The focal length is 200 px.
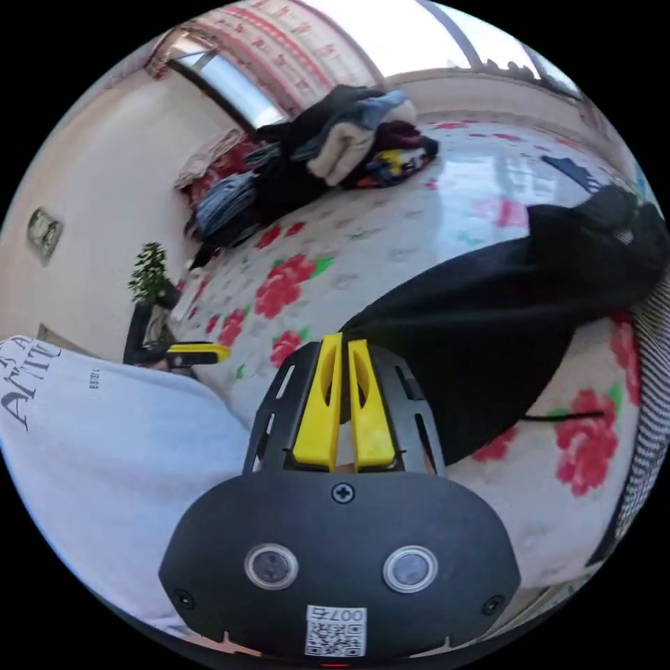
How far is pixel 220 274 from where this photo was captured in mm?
791

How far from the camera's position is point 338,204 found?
52.1cm

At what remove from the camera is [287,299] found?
42.0 cm

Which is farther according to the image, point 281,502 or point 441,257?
point 441,257

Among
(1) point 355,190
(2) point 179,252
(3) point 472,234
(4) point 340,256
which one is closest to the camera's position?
(3) point 472,234

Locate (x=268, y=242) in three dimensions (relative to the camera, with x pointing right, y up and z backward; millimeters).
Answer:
(-240, 358, -646)

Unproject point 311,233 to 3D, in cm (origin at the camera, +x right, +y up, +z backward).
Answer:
(-6.3, 30.3, -50.9)

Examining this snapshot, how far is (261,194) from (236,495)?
0.891m

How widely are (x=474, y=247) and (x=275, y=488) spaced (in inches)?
14.94

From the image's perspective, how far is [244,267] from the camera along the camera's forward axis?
0.653m

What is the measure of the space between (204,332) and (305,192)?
623 mm

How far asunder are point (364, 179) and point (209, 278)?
0.849 meters

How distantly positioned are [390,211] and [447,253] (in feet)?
0.666

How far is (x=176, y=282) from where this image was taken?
1.318 metres

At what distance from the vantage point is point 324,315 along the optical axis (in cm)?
34.4

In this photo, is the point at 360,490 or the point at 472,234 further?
the point at 472,234

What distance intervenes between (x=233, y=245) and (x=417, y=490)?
3.744 feet

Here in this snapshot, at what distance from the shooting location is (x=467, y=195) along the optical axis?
0.302 meters

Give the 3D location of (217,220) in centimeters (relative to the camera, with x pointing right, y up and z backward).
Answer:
(-50.1, 51.3, -66.6)

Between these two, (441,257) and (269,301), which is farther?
(269,301)

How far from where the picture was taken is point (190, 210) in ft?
3.726

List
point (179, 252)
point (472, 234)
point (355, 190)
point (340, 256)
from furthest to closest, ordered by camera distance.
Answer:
point (179, 252) > point (355, 190) > point (340, 256) > point (472, 234)

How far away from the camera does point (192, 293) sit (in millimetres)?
906
